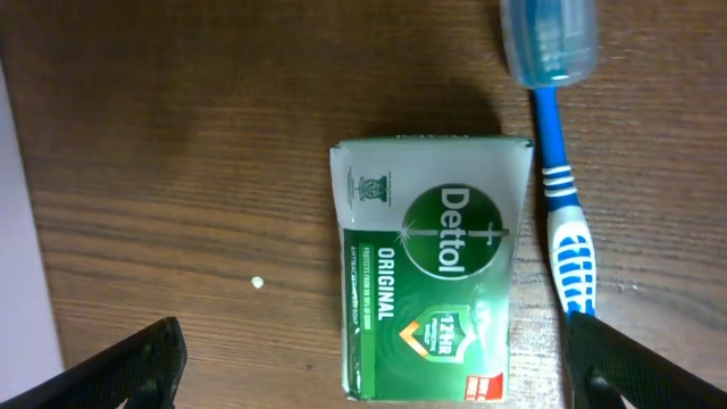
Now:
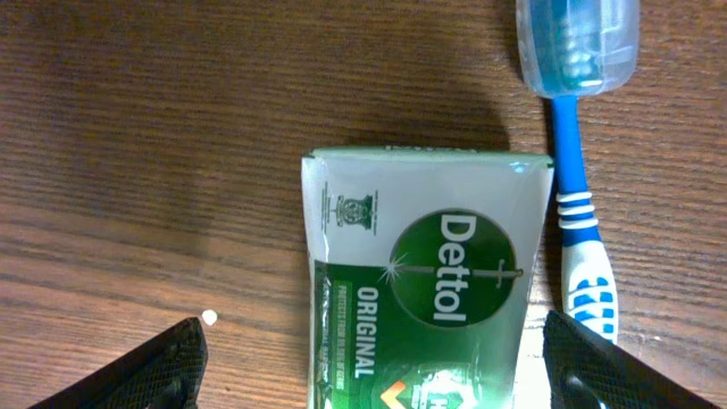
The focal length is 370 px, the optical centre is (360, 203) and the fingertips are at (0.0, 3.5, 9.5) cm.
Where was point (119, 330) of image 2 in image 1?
[187, 295]
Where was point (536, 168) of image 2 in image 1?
[516, 148]
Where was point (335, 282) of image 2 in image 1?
[360, 244]
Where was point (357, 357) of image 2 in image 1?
[379, 303]
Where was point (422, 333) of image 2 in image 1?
[430, 283]
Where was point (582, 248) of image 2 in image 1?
[563, 212]
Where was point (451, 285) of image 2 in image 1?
[451, 244]
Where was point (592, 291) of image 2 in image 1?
[572, 247]
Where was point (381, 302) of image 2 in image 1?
[397, 259]
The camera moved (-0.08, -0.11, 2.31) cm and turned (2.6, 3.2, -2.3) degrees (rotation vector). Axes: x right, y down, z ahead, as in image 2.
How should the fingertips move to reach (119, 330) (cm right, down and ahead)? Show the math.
Match in image 1: (187, 295)
Lens distortion: small
Without the rotation = (187, 295) rotated by (-2.6, -3.2, 2.3) degrees = (155, 308)
Shift in x = 155 - 119 = 36 px
Pixels from centre = 155 - 360 = -205 px
Depth = (focal length · move right - pixels from centre · move ahead) / shift = (370 · (-0.08) - (-205) · 2.31) / 36 = (-29.6 - (-473.55)) / 36 = 443.95 / 36 = 12.3 cm
Right of the camera = (x - centre x) · depth / focal length = (119 - 360) · 12.3 / 370 = -8.0 cm
Down from the camera = (y - centre y) · depth / focal length = (330 - 203) · 12.3 / 370 = 4.2 cm
Offset = (right, down, depth) - fingertips = (-8.0, 4.2, 12.3) - (0.0, 3.5, 9.5) = (-8.0, 0.7, 2.8) cm
Between the fingers? no
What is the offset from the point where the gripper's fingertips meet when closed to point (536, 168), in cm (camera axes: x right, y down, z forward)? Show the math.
Match in image 1: (516, 148)
Lens distortion: small
Without the rotation = (516, 148) rotated by (-2.6, -3.2, 2.3) degrees = (493, 172)
Shift in x = 493 - 536 = -43 px
Pixels from centre = 493 - 360 = 133 px
Depth = (focal length · move right - pixels from centre · move ahead) / shift = (370 · (-0.08) - 133 · 2.31) / (-43) = (-29.6 - 307.23) / (-43) = -336.83 / (-43) = 7.8 cm
Right of the camera = (x - centre x) · depth / focal length = (536 - 360) · 7.8 / 370 = 3.7 cm
Down from the camera = (y - centre y) · depth / focal length = (168 - 203) · 7.8 / 370 = -0.7 cm
Offset = (right, down, depth) - fingertips = (3.7, -0.7, 7.8) - (0.0, 3.5, 9.5) = (3.7, -4.2, -1.7) cm
Between the fingers? no
